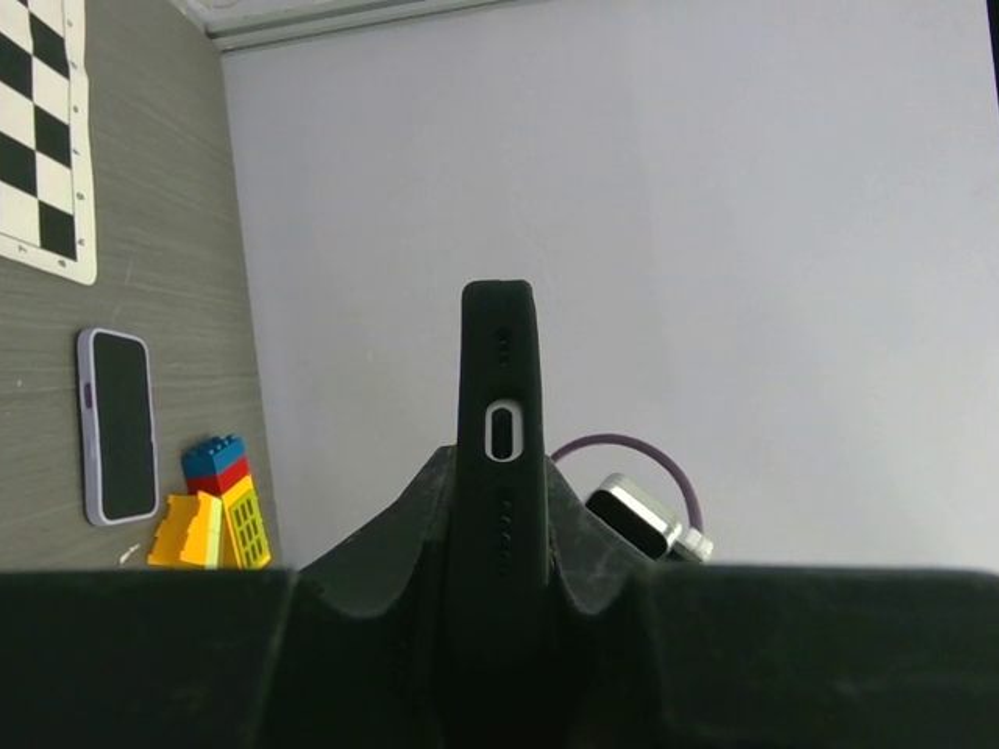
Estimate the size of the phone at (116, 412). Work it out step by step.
True span ~ 15.2 cm
Edges: (112, 332), (123, 522)
Apparent span = sqrt((123 - 112)**2 + (522 - 332)**2) = 190 px
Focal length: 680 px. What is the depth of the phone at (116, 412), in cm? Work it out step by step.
Depth = focal length * true span / apparent span = 680 * 15.2 / 190 = 54.4 cm
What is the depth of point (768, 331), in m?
0.818
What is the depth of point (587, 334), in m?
0.831
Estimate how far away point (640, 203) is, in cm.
82.7
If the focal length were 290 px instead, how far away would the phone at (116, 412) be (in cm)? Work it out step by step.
Depth = focal length * true span / apparent span = 290 * 15.2 / 190 = 23.2 cm
